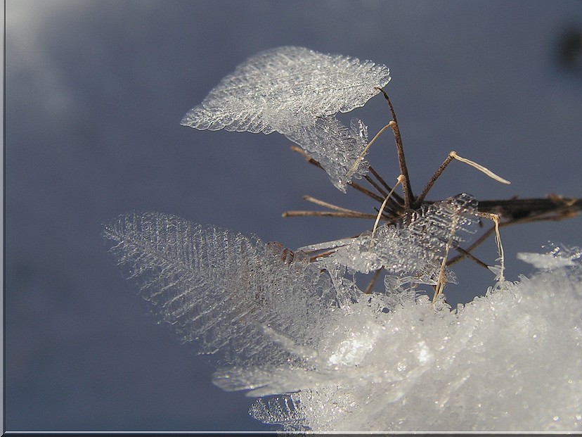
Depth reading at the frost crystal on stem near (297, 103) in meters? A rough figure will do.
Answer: 0.06 m
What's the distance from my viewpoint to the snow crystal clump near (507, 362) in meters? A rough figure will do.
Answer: 0.06 m
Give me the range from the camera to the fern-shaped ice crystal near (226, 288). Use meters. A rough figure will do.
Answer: 0.06 m
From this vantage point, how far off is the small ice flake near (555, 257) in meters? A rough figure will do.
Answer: 0.06 m
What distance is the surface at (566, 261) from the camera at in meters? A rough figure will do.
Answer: 0.06 m
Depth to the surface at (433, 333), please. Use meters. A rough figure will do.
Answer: 0.06 m
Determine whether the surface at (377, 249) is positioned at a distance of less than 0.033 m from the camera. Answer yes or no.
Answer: no
